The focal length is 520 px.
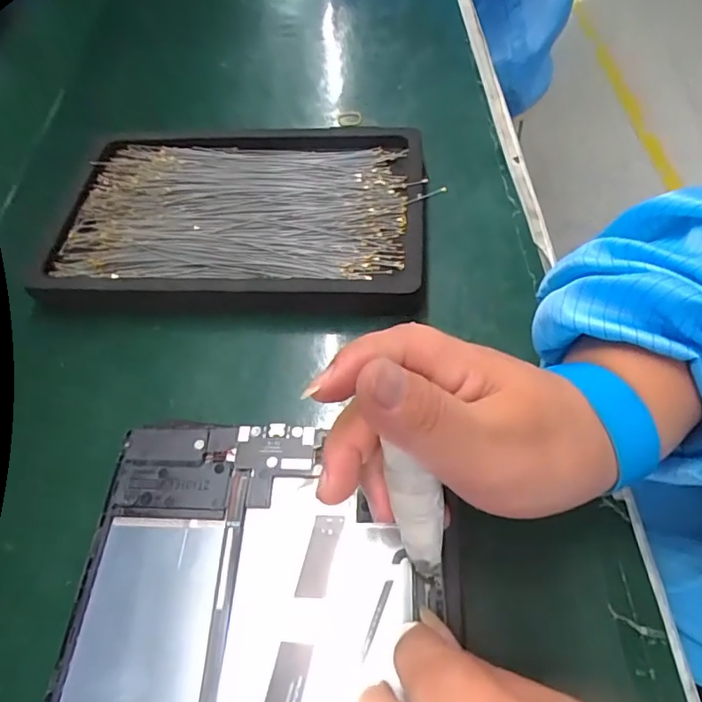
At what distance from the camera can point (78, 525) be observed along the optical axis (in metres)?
0.264

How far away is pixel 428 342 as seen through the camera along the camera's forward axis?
0.178m

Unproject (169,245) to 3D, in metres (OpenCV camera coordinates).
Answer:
(-0.115, -0.067, 0.333)

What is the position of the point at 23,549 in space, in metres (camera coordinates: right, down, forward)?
(-0.163, 0.099, 0.261)

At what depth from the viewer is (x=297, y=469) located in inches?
9.35

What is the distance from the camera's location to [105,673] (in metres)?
0.202

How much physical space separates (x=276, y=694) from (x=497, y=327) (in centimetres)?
21.0

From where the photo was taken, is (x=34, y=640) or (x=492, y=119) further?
(x=492, y=119)

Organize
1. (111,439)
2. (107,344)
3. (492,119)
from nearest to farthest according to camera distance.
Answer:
(111,439) < (107,344) < (492,119)

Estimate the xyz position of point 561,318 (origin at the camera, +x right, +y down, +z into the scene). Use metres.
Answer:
(0.087, -0.013, 0.217)

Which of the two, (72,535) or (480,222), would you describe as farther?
(480,222)

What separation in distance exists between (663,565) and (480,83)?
0.374 metres

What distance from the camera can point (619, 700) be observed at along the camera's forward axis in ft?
0.667

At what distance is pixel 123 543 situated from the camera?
0.229m

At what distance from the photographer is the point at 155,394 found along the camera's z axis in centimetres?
30.0

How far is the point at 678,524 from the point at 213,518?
22.5 cm

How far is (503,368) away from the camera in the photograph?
0.177 metres

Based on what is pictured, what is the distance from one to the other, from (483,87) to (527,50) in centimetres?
40.2

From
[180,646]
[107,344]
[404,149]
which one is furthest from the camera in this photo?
[404,149]

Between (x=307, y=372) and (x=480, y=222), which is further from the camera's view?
(x=480, y=222)

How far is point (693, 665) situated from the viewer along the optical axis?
0.216 m

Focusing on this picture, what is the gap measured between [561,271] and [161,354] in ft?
0.739

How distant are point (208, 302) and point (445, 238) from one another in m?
0.153
